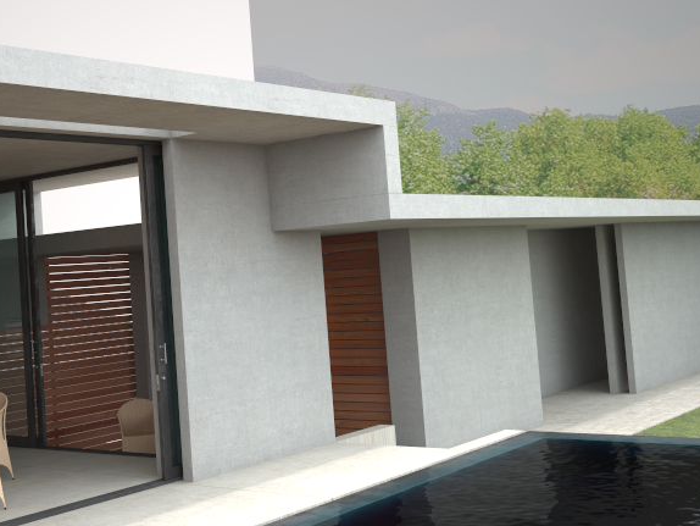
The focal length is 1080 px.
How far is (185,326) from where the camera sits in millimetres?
10230

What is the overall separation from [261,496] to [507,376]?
681 cm

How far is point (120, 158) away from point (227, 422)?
10.3 feet

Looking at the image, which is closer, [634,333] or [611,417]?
[611,417]

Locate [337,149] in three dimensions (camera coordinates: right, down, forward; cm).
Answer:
(-13, -114, 1084)

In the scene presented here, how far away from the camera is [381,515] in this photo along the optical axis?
27.8ft

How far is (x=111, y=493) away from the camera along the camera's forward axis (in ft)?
31.9

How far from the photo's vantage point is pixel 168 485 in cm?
1013

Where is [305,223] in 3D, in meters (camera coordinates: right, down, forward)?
(-0.46, -0.40, 11.12)

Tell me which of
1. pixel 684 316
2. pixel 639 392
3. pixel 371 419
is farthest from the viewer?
pixel 684 316

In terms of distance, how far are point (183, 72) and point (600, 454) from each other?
5386 mm

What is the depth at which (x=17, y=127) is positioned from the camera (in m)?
8.78

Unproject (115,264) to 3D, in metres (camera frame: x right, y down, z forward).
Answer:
(-3.64, 0.02, 16.51)

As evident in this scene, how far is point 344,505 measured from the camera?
888 cm

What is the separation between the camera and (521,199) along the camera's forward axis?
42.2ft

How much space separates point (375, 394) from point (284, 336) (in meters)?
3.19

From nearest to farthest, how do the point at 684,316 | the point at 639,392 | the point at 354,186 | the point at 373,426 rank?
the point at 354,186 < the point at 373,426 < the point at 639,392 < the point at 684,316

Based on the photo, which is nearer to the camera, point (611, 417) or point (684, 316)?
point (611, 417)

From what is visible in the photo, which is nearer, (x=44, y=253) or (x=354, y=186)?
(x=354, y=186)

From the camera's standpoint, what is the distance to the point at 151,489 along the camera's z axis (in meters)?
9.95

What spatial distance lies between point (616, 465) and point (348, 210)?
135 inches

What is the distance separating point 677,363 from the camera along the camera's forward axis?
833 inches

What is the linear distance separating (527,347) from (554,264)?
4.77 metres
